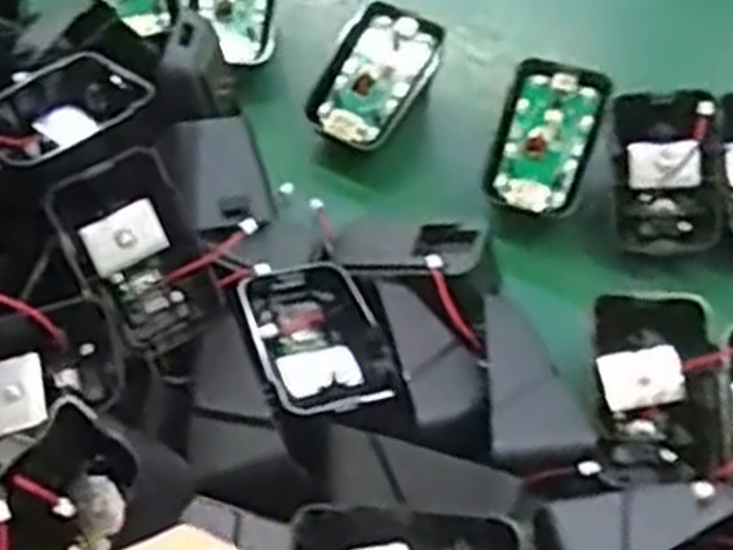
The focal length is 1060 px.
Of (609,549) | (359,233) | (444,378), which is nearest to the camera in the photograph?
(609,549)

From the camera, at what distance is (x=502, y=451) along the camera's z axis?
35.0 centimetres

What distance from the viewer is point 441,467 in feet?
1.135

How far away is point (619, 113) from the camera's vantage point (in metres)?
0.459

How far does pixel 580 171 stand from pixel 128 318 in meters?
0.199

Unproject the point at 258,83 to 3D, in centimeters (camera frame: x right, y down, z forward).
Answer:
(-5.1, -9.0, 49.5)

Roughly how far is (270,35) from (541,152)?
0.464ft

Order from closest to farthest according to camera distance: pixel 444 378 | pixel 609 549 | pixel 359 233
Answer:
pixel 609 549
pixel 444 378
pixel 359 233

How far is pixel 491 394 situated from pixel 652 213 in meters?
0.143

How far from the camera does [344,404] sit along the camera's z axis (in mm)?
364

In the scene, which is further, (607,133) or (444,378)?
(607,133)

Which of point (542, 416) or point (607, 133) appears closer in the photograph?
point (542, 416)

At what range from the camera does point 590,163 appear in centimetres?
45.3

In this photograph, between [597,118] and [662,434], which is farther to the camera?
[597,118]

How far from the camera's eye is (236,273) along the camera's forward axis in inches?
15.63

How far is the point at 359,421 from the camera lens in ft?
1.168

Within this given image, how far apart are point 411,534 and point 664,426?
0.352 ft

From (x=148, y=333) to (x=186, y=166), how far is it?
6.3 centimetres

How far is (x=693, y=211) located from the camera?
44.7 centimetres

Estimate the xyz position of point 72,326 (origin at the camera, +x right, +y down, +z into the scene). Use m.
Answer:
(-0.101, 0.018, 0.360)

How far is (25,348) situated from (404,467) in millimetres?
138

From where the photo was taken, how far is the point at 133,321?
386 millimetres

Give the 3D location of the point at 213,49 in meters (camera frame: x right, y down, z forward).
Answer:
(-0.062, -0.092, 0.428)
